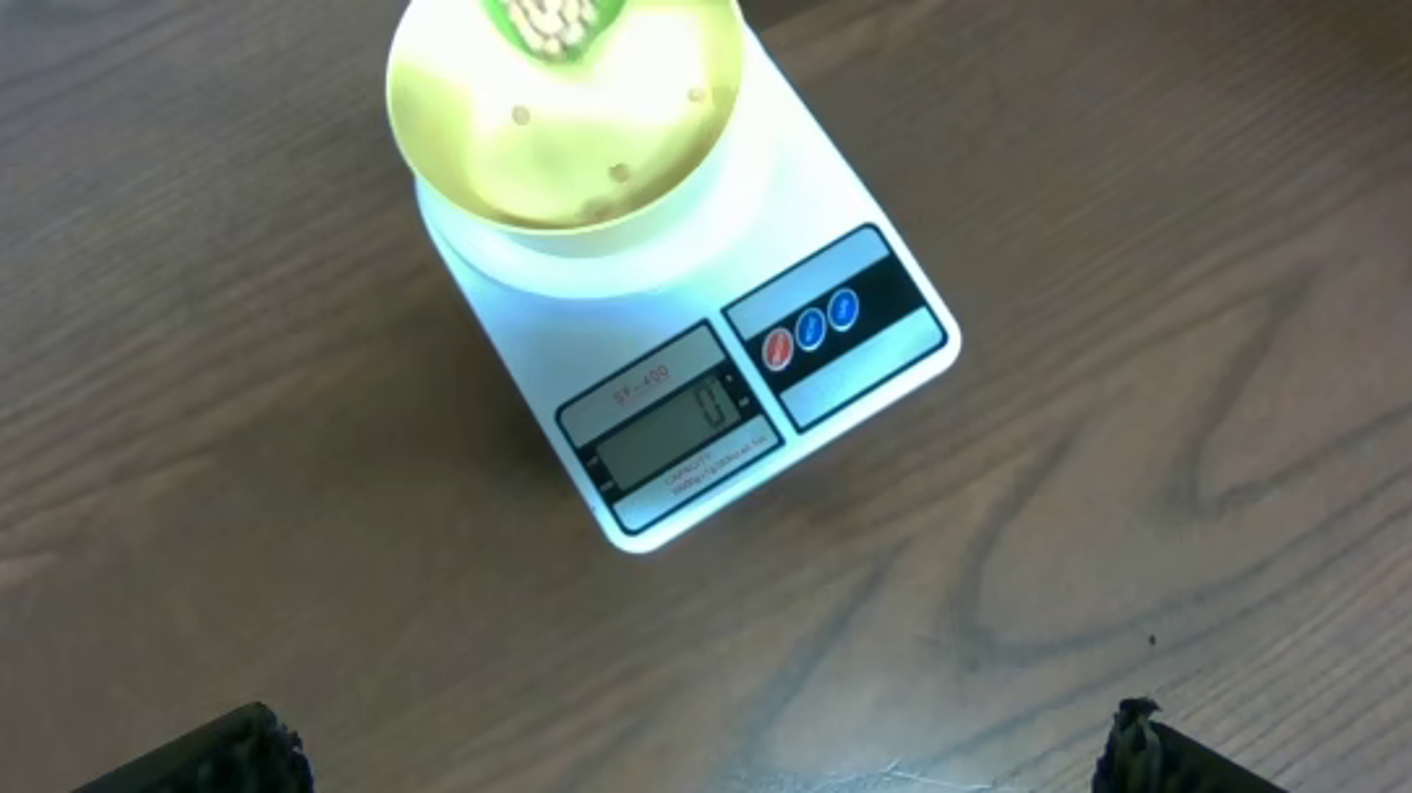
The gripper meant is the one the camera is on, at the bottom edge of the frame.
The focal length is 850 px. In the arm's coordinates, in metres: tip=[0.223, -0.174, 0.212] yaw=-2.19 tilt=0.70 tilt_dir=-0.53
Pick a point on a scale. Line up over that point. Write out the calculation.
Scale: at (713, 337)
Where the gripper would land: (743, 705)
Error right in the image: about -0.011 m
Error up in the image: about 0.132 m
Image right, in the arm's axes = (cos(yaw), sin(yaw)) = (cos(-2.19), sin(-2.19)) = (-0.580, -0.814)
Image up, in the arm's axes = (-sin(yaw), cos(yaw)) = (0.814, -0.580)
Move = error right * image right + error up * image up = -0.011 * (-0.580, -0.814) + 0.132 * (0.814, -0.580) = (0.114, -0.068) m
Goal = tip + move = (0.223, -0.174) + (0.114, -0.068) = (0.337, -0.242) m
Length of the move = sqrt(0.114^2 + (-0.068)^2) = 0.133 m
Already lined up (within 0.02 m)? 0.133 >= 0.02, so no
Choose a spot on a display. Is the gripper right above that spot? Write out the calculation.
Display: at (695, 416)
Where the gripper would land: (743, 705)
Error right in the image: about -0.018 m
Error up in the image: about 0.104 m
Image right, in the arm's axes = (cos(yaw), sin(yaw)) = (cos(-2.19), sin(-2.19)) = (-0.580, -0.814)
Image up, in the arm's axes = (-sin(yaw), cos(yaw)) = (0.814, -0.580)
Move = error right * image right + error up * image up = -0.018 * (-0.580, -0.814) + 0.104 * (0.814, -0.580) = (0.095, -0.046) m
Goal = tip + move = (0.223, -0.174) + (0.095, -0.046) = (0.318, -0.220) m
Length of the move = sqrt(0.095^2 + (-0.046)^2) = 0.106 m
Lined up (within 0.02 m)? 0.106 >= 0.02, so no
